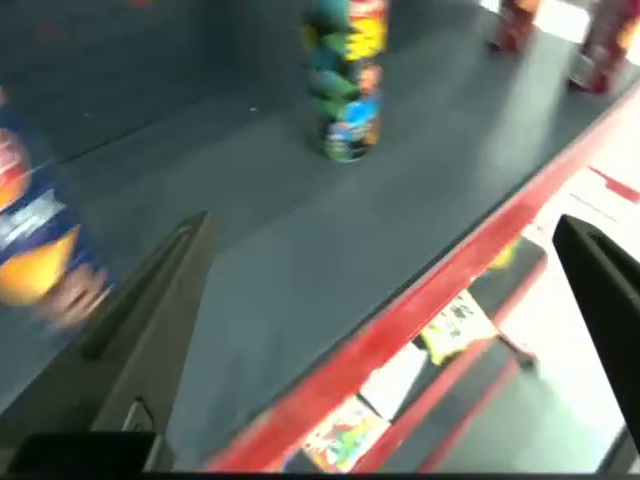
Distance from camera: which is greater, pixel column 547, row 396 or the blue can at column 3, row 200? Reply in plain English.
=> Between the blue can at column 3, row 200 and pixel column 547, row 396, the one that lies farther from the camera is pixel column 547, row 396.
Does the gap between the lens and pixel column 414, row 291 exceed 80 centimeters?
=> No
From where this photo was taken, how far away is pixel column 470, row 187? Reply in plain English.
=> Seen from the camera, pixel column 470, row 187 lies at a depth of 42.5 centimeters.
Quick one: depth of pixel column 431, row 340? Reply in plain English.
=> In this image, the depth of pixel column 431, row 340 is roughly 74.3 centimeters.
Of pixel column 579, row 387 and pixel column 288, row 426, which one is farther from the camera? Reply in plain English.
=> In this photo, of pixel column 288, row 426 and pixel column 579, row 387, the more distant one is pixel column 579, row 387.
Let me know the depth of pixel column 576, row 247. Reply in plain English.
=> The photo places pixel column 576, row 247 at a depth of 11.2 centimeters.
